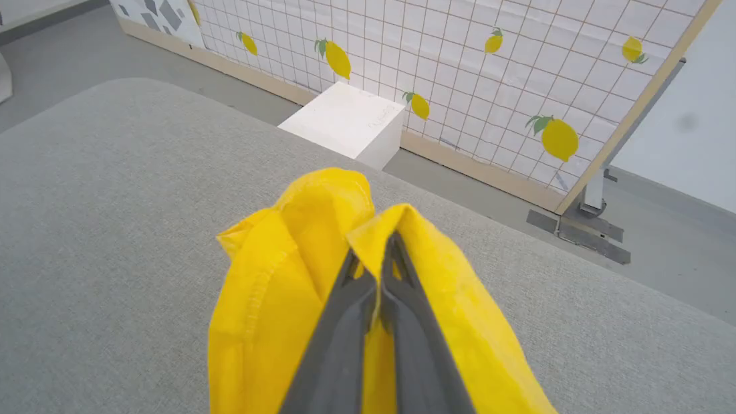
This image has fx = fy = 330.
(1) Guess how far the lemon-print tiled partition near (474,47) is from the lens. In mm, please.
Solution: 672
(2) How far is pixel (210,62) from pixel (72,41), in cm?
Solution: 70.6
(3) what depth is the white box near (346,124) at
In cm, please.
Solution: 80.1
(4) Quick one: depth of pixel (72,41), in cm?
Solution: 130.8
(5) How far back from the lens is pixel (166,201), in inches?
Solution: 13.4
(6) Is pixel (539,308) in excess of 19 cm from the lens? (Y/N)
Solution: Y
